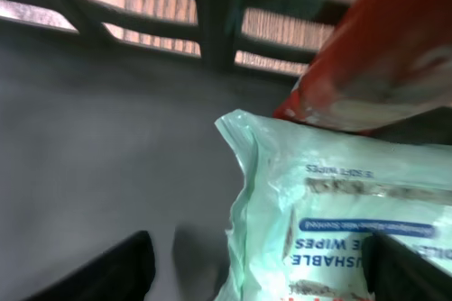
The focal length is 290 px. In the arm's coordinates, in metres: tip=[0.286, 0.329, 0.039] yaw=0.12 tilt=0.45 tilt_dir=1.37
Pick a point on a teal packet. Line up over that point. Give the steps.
Teal packet: at (338, 186)
Spot straight below the gripper: (259, 245)
Offset right in the picture ≈ 0.025 m
Offset up in the picture ≈ 0.020 m
Picture right, in the arm's axes = (cos(yaw), sin(yaw)) = (cos(0.12), sin(0.12)) = (0.993, 0.120)
Picture up, in the arm's axes = (-sin(yaw), cos(yaw)) = (-0.120, 0.993)
Move = offset right × picture right + offset up × picture up = 0.025 × (0.993, 0.120) + 0.020 × (-0.120, 0.993) = (0.022, 0.023) m
Goal = tip + move = (0.286, 0.329) + (0.022, 0.023) = (0.308, 0.352) m
Length of the move = √(0.022² + 0.023²) = 0.032 m
Lined up to begin with (within 0.02 m)? 0.032 ≥ 0.02, so no
